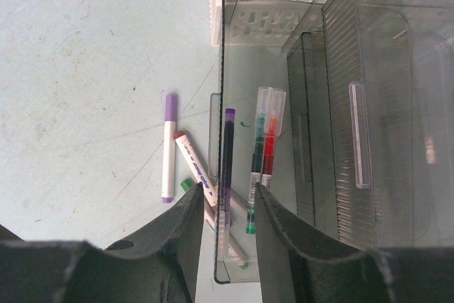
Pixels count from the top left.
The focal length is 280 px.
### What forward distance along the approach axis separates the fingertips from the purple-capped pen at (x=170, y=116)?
157 millimetres

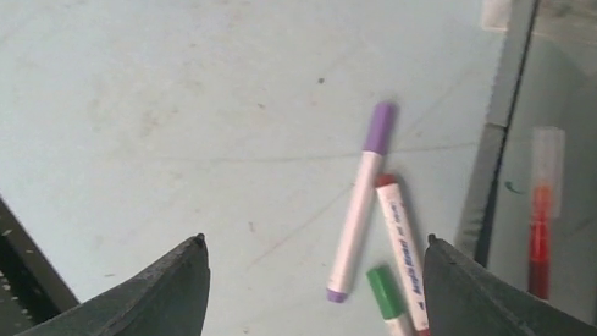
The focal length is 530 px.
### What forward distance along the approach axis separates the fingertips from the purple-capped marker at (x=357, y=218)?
104 millimetres

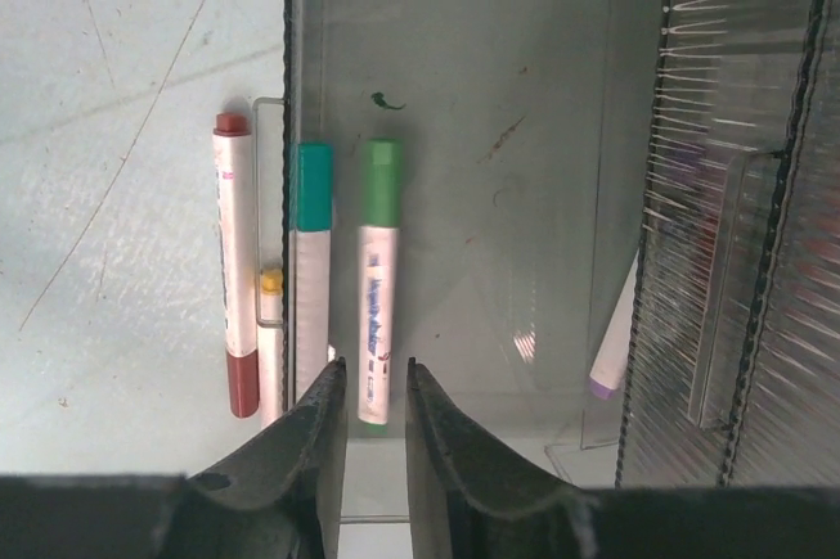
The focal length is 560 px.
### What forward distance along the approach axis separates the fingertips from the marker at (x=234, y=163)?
80 millimetres

